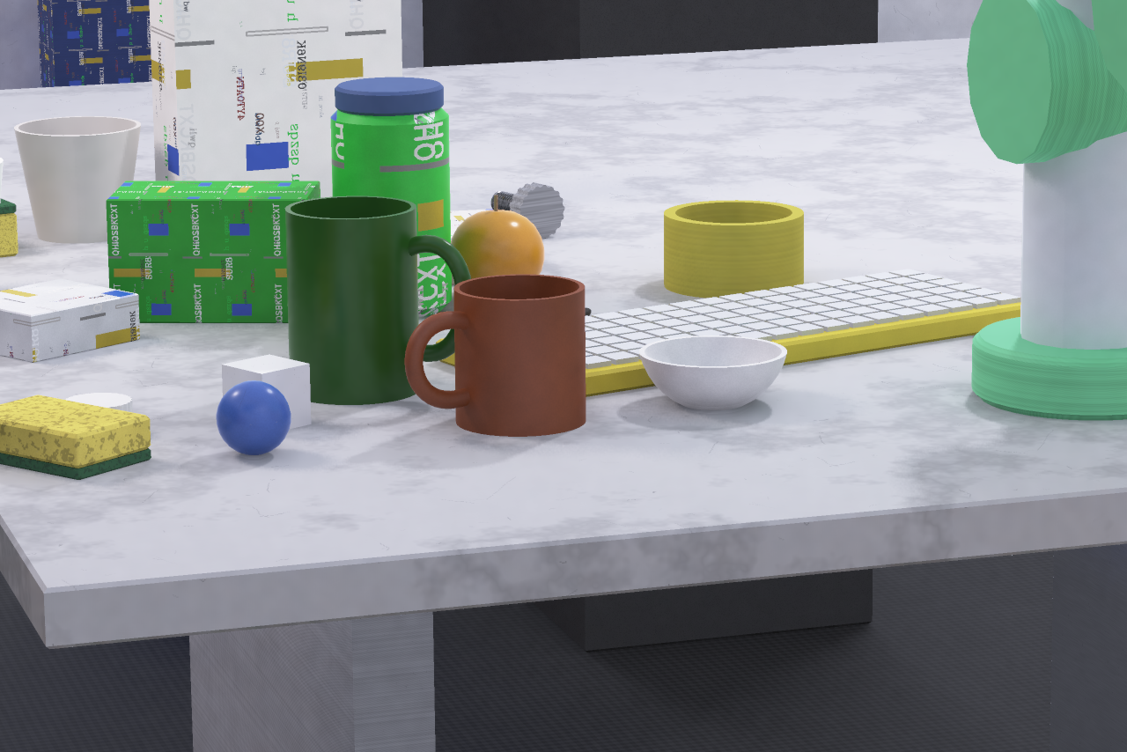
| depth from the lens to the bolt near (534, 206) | 2.55 m |
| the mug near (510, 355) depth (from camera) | 1.99 m |
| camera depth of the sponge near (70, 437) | 1.92 m |
